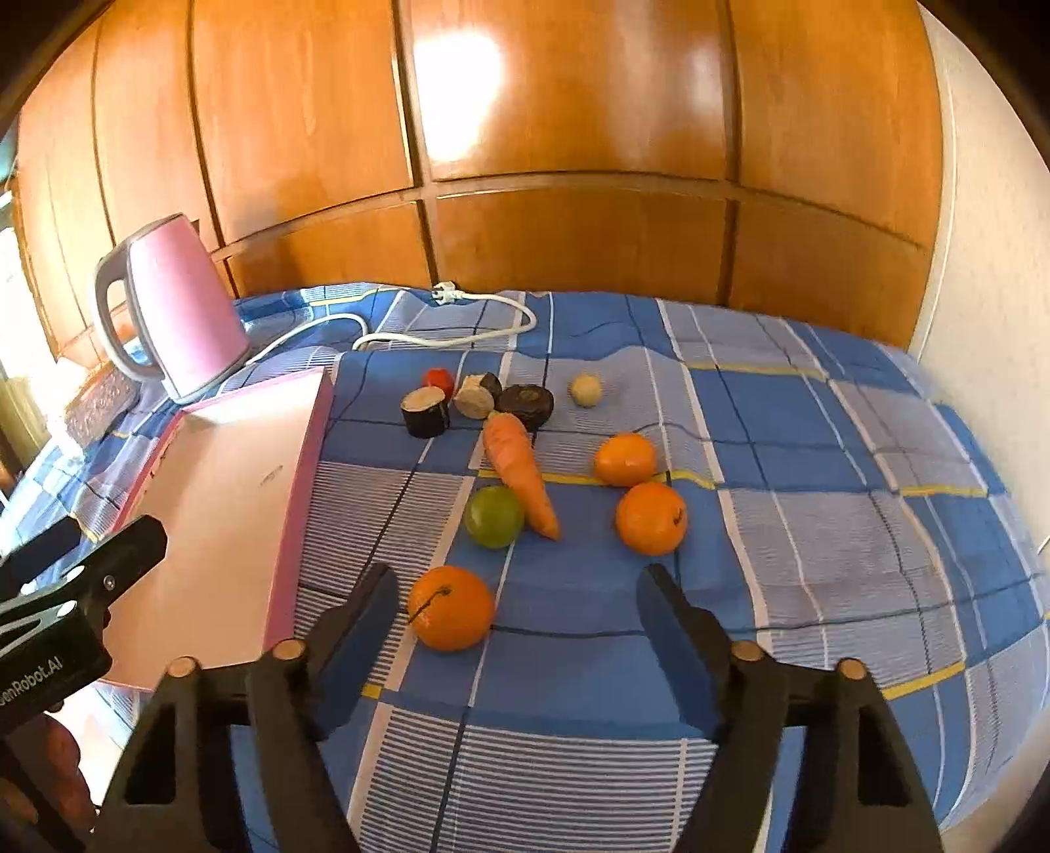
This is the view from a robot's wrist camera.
Does the green fruit stretch wider than 2 cm? Answer yes or no. Answer: yes
Identify whichever of the carrot and the red tomato lies farther from the camera. Answer: the red tomato
i need the depth for the green fruit
No need to be exact. Answer: 21 cm
